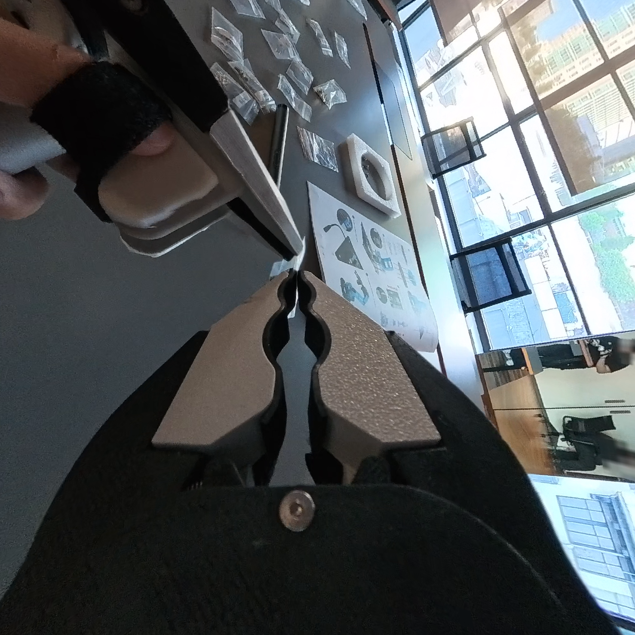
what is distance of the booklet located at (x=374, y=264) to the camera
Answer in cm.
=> 45 centimeters.
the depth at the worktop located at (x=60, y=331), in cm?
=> 16 centimeters.
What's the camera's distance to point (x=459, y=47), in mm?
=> 3750 millimeters.
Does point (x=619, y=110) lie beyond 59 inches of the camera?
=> Yes.
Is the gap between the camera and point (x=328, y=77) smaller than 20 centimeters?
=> No.
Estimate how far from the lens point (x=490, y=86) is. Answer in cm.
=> 349 centimeters.
